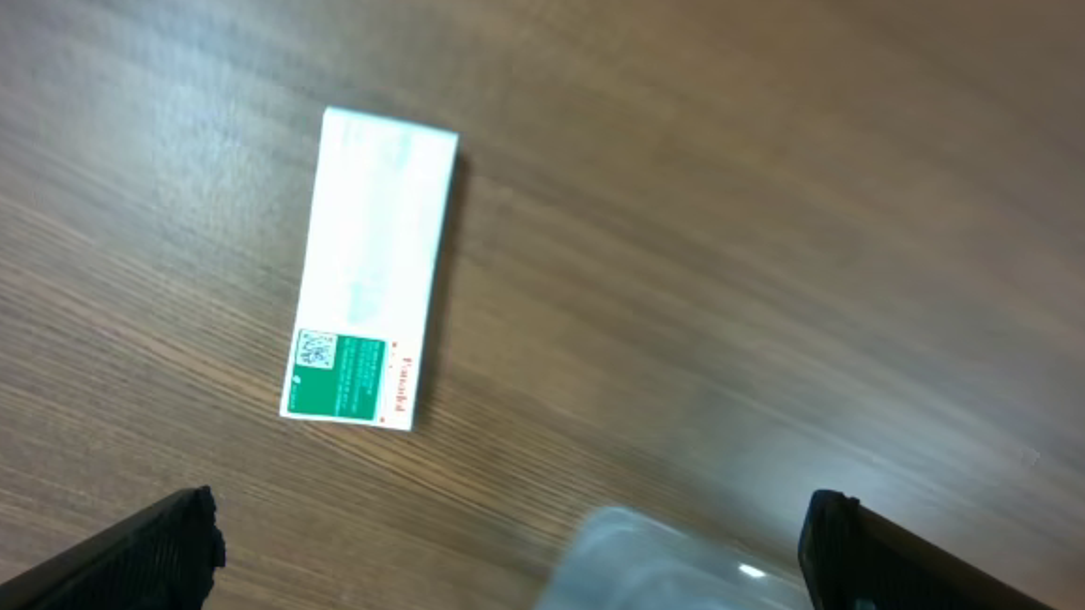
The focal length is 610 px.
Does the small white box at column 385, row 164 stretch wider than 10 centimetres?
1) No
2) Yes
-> 1) No
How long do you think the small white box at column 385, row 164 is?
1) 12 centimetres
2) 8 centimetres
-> 1) 12 centimetres
